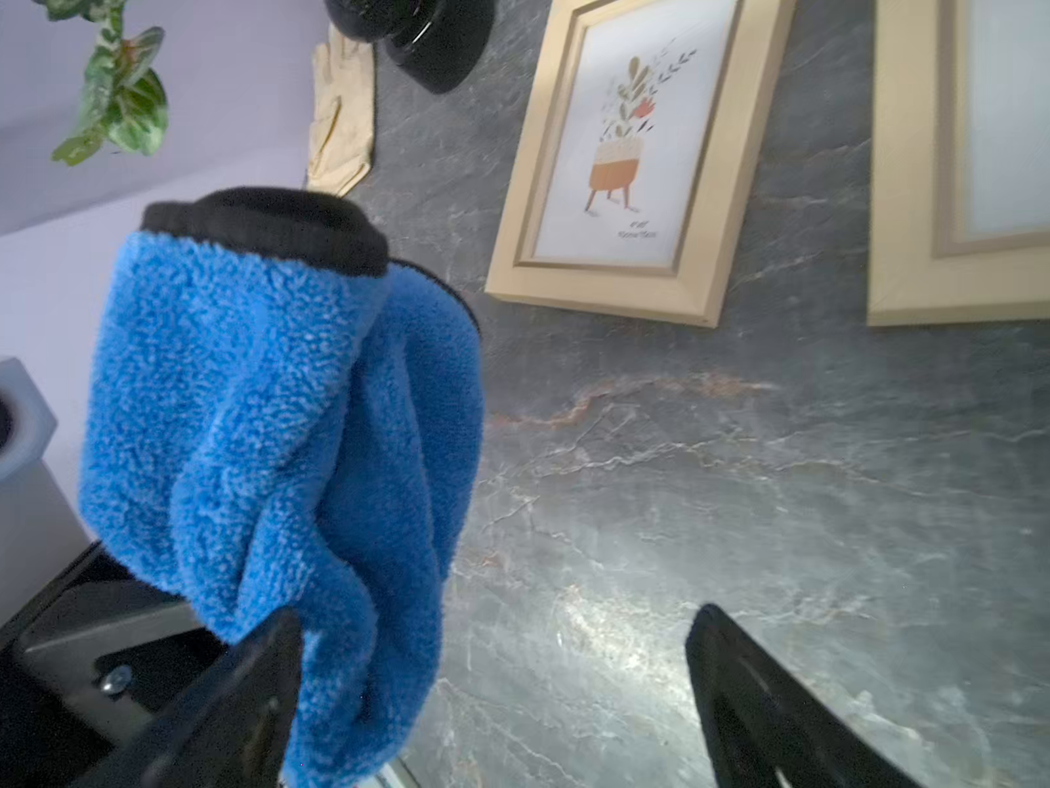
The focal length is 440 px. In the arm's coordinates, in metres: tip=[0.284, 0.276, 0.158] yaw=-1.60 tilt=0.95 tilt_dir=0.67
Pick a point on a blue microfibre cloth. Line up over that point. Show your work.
Blue microfibre cloth: at (284, 431)
Where the gripper would land: (713, 564)
Error right in the image ≈ -0.022 m
Error up in the image ≈ 0.040 m
Image right, in the arm's axes = (cos(yaw), sin(yaw)) = (cos(-1.60), sin(-1.60)) = (-0.029, -1.000)
Image up, in the arm's axes = (-sin(yaw), cos(yaw)) = (1.000, -0.029)
Move = error right * image right + error up * image up = -0.022 * (-0.029, -1.000) + 0.040 * (1.000, -0.029) = (0.041, 0.021) m
Goal = tip + move = (0.284, 0.276) + (0.041, 0.021) = (0.325, 0.297) m
Length of the move = sqrt(0.041^2 + 0.021^2) = 0.046 m
Lined up to begin with (within 0.02 m)? 0.046 >= 0.02, so no
